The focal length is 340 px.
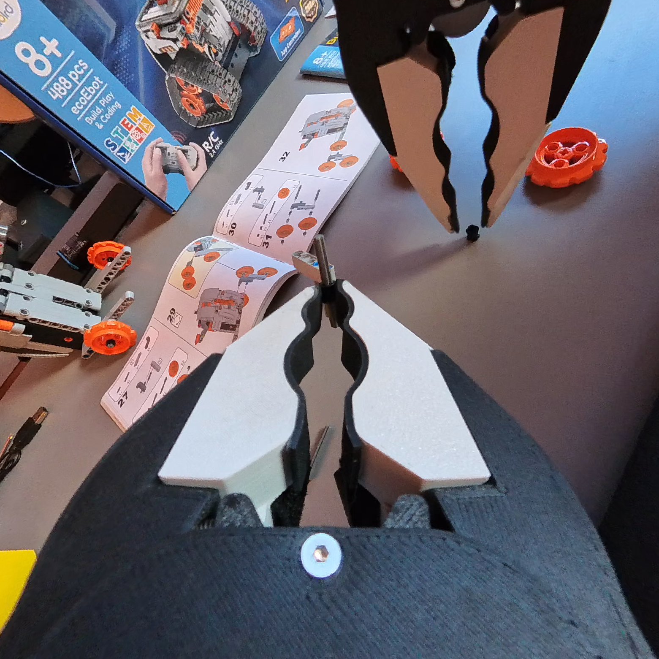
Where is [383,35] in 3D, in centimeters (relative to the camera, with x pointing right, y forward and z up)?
(2.1, 13.0, 11.6)

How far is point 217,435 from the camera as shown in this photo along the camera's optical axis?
0.240 feet

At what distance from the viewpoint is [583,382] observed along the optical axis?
0.160 meters

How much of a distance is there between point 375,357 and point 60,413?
373 mm

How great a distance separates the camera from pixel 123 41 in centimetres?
28.6

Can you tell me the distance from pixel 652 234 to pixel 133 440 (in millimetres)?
236

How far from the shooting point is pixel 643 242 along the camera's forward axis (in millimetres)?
169

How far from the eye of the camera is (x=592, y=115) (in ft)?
0.673

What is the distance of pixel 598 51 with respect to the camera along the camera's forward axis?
0.219 meters

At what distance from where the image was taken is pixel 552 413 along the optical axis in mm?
161

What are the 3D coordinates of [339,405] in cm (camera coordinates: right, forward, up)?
(0.6, 21.1, -4.6)

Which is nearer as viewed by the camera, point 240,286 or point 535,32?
point 535,32

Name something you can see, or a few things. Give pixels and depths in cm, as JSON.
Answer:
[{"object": "thin grey axle", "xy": [322, 259], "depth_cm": 14.0}, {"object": "blue toy box", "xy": [101, 44], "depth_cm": 27.8}, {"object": "open instruction booklet", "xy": [277, 220], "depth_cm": 28.9}, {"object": "orange wheel", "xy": [566, 156], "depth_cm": 19.3}, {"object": "brown table", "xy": [518, 351], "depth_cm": 17.7}]

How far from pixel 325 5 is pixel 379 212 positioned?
36.3cm

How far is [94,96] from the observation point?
0.288 metres

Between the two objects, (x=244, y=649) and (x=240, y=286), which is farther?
(x=240, y=286)

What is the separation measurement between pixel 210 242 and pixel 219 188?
3.38 inches

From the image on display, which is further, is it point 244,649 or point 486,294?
point 486,294
